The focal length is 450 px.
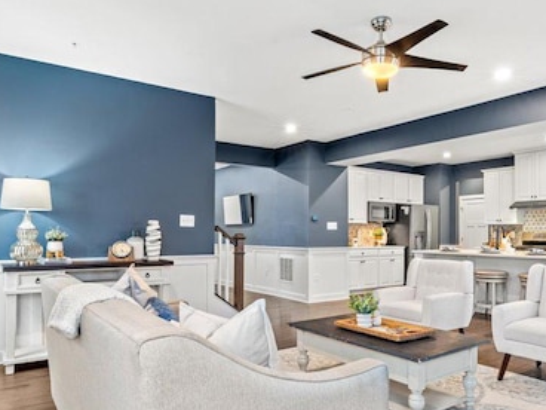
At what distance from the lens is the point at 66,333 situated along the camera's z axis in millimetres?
1815

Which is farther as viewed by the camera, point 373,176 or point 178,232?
point 373,176

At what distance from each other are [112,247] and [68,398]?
2589 mm

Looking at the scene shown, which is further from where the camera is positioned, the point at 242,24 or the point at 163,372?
the point at 242,24

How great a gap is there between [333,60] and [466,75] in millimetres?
1411

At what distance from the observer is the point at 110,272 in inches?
174

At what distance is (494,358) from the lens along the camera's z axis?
3898 mm

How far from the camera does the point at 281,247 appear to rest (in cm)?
829

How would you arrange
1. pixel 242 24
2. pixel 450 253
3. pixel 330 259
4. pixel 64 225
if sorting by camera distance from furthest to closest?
pixel 330 259, pixel 450 253, pixel 64 225, pixel 242 24

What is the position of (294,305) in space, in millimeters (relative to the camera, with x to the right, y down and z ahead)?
(371, 1653, 7256)

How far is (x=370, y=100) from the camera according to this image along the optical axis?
544 centimetres

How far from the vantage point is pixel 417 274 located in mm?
4915

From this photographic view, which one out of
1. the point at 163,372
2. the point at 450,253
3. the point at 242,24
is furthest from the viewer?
the point at 450,253

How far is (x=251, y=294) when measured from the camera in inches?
327

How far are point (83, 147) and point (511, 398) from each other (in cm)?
441

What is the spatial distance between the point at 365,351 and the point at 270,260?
5756 mm

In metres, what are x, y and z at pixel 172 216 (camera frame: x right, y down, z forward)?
(-1.11, 0.14, 5.21)

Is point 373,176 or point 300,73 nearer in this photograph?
point 300,73

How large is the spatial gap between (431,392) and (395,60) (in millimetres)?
2446

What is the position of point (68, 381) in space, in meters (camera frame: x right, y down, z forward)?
(-0.94, 0.83, 2.13)

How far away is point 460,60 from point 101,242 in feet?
13.0

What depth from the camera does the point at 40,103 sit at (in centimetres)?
457

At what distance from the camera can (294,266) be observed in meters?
7.95
